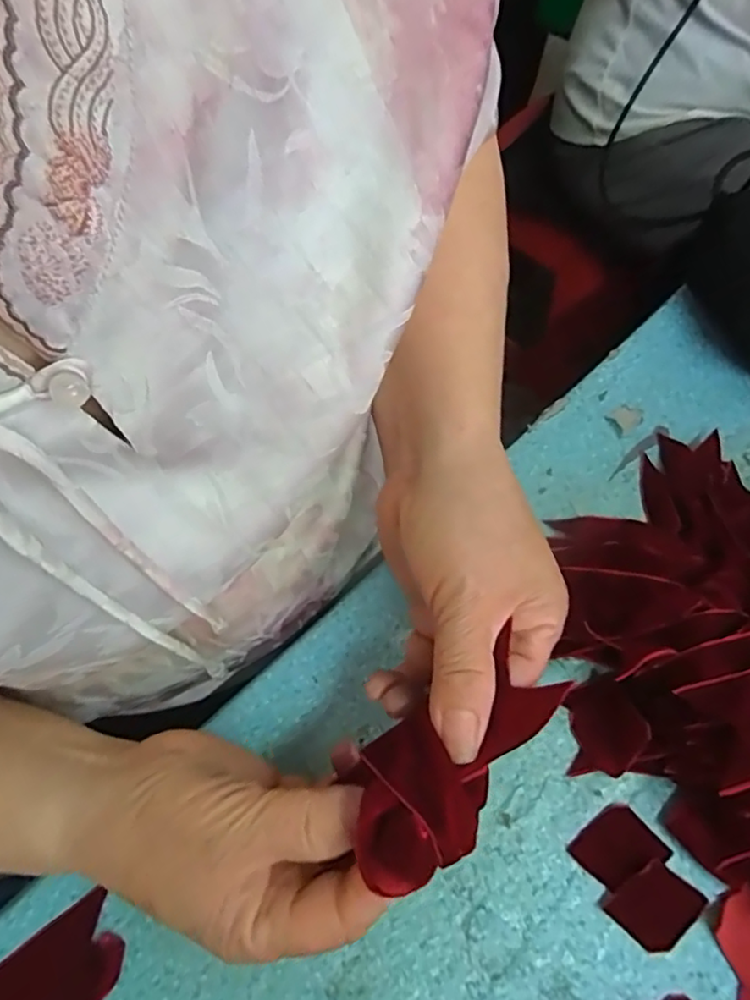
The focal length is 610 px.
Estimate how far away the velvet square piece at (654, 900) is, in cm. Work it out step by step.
Endpoints: (624, 882), (683, 935)
True size ≈ 3.5 cm
Size in pixels = √((683 - 624)² + (935 - 882)²) = 79 px
Distance = focal length × true size / size in pixels = 610 × 3.5 / 79 = 27.0 cm
